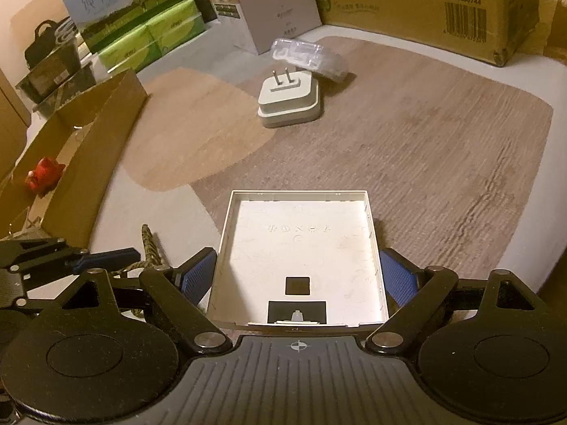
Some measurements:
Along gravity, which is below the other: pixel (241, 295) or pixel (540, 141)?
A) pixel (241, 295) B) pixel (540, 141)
B
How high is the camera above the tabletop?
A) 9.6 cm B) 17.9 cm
B
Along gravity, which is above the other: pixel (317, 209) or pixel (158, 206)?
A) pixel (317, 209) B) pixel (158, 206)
A
